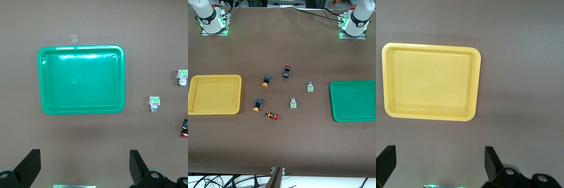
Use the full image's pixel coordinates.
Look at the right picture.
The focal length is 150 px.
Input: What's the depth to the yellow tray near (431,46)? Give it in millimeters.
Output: 503 mm
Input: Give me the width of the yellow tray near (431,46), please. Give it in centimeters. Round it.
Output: 33 cm
